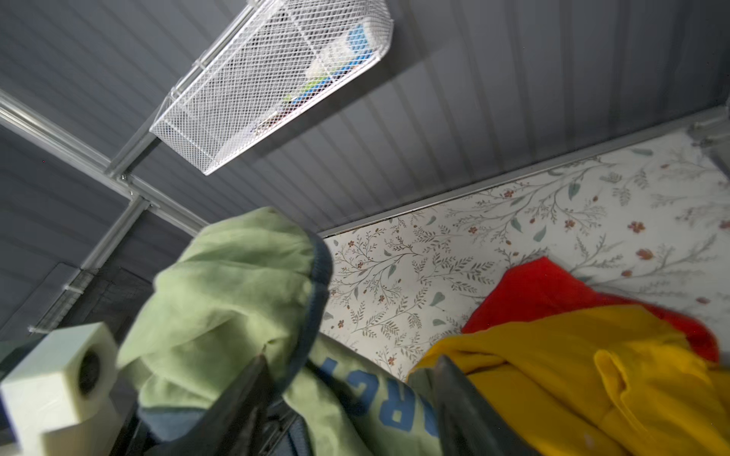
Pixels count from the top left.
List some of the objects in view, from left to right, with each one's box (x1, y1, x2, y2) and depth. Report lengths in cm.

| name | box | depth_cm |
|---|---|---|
| white wire basket | [150, 0, 393, 175] | 36.3 |
| blue and white package | [305, 18, 374, 80] | 29.6 |
| red garment | [462, 257, 719, 362] | 36.7 |

